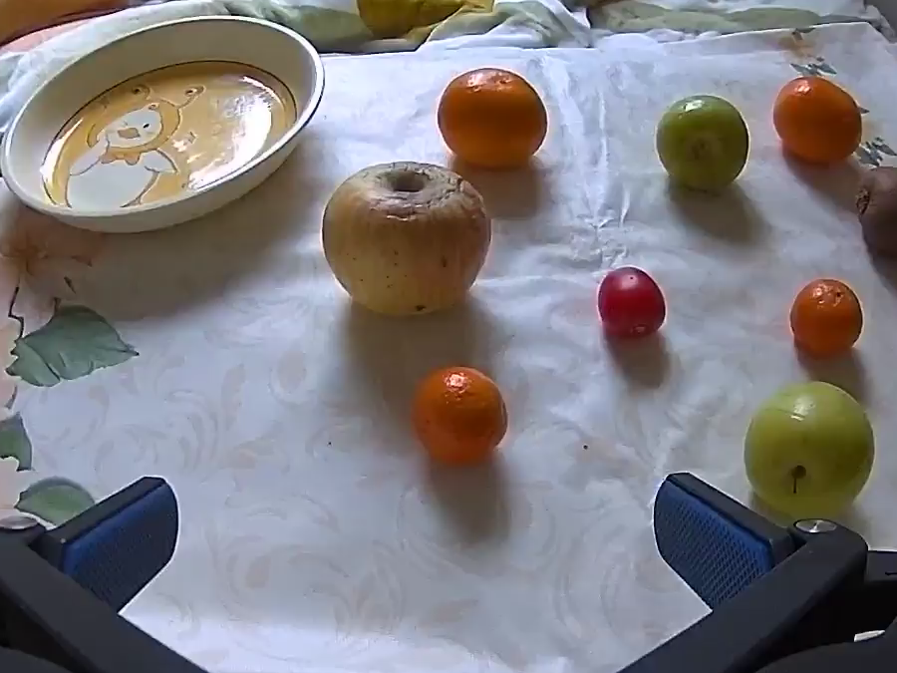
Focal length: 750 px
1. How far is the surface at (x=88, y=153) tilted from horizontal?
2 degrees
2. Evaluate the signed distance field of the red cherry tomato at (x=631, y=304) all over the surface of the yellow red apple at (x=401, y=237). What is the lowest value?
55 mm
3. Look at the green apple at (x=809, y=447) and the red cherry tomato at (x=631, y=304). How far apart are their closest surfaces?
63 mm
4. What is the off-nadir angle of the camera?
36 degrees
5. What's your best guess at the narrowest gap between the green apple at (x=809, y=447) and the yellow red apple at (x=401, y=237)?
124 mm
